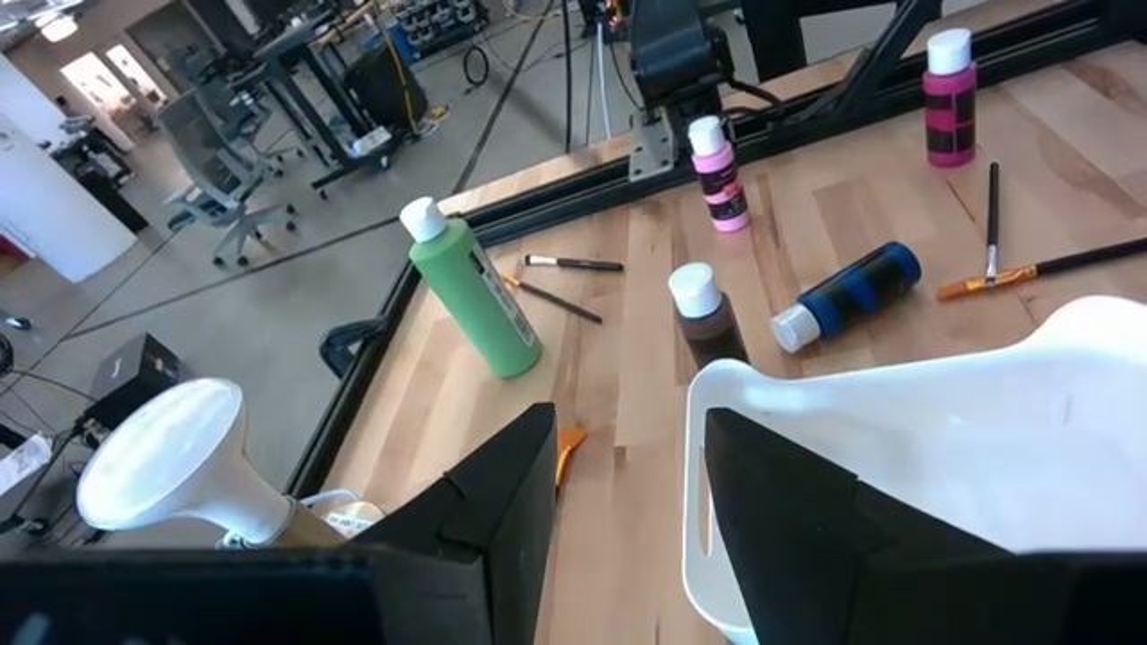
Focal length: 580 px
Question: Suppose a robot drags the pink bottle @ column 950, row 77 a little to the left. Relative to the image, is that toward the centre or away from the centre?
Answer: Toward the centre.

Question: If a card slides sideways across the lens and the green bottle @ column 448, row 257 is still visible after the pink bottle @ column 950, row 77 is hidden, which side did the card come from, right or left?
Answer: Right.

